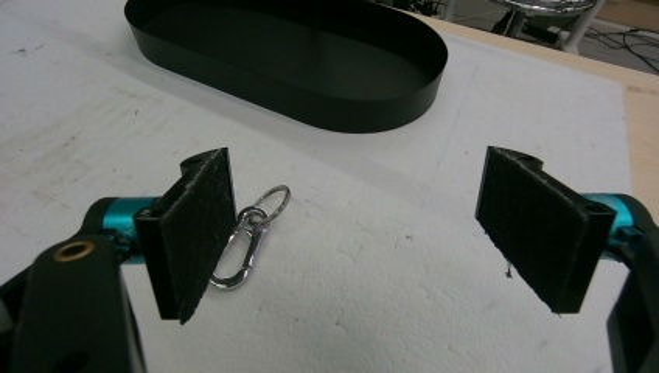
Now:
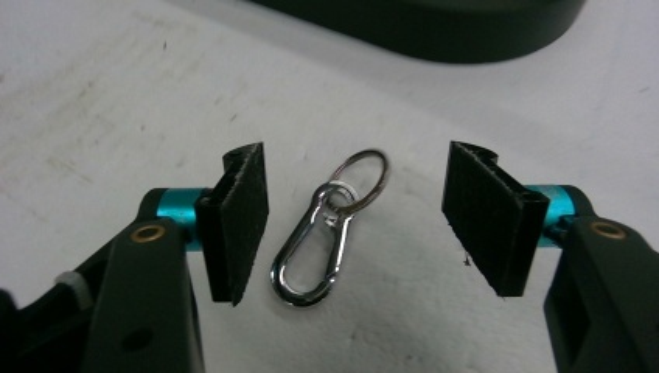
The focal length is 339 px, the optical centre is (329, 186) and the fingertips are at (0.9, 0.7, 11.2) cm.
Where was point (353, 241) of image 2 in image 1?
[265, 247]
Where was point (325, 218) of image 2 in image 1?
[246, 230]
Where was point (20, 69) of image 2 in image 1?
[13, 124]
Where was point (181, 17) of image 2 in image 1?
[150, 92]
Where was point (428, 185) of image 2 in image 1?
[321, 211]
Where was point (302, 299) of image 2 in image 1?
[225, 282]
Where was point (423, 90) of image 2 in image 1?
[324, 149]
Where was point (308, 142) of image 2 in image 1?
[240, 182]
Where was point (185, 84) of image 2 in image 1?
[150, 140]
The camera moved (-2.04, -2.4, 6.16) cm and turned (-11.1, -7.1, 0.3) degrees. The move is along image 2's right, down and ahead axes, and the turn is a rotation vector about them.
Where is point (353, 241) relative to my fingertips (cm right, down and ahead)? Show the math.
Same point in image 1: (265, 247)
Lens distortion: small
Corrected for the turn = (265, 247) rotated by (11.1, 7.1, -0.3) degrees = (309, 180)
Parallax in y = 180 - 241 = -61 px
Pixels from centre = 180 - 186 = -6 px
Depth = (focal length * move down - pixels from centre * move ahead) / parallax = (339 * (-2.4) - (-6) * 6.16) / (-61) = (-813.6 - (-36.96)) / (-61) = -776.64 / (-61) = 12.7 cm
Right of the camera = (x - centre x) * depth / focal length = (353 - 329) * 12.7 / 339 = 0.9 cm
Down from the camera = (y - centre y) * depth / focal length = (241 - 186) * 12.7 / 339 = 2.1 cm
From the fingertips = (right, down, depth) - fingertips = (0.9, 2.1, 12.7) - (0.9, 0.7, 11.2) = (0.0, 1.4, 1.5) cm
Would the fingertips close on that exact spot? no
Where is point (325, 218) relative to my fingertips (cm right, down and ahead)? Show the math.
Same point in image 1: (246, 230)
Lens distortion: small
Corrected for the turn = (246, 230) rotated by (11.1, 7.1, -0.3) degrees = (290, 164)
Parallax in y = 164 - 218 = -54 px
Pixels from centre = 164 - 186 = -22 px
Depth = (focal length * move down - pixels from centre * move ahead) / parallax = (339 * (-2.4) - (-22) * 6.16) / (-54) = (-813.6 - (-135.52)) / (-54) = -678.08 / (-54) = 12.6 cm
Right of the camera = (x - centre x) * depth / focal length = (325 - 329) * 12.6 / 339 = -0.1 cm
Down from the camera = (y - centre y) * depth / focal length = (218 - 186) * 12.6 / 339 = 1.2 cm
From the fingertips = (right, down, depth) - fingertips = (-0.1, 1.2, 12.6) - (0.9, 0.7, 11.2) = (-1.0, 0.5, 1.4) cm
Would the fingertips close on that exact spot? maybe
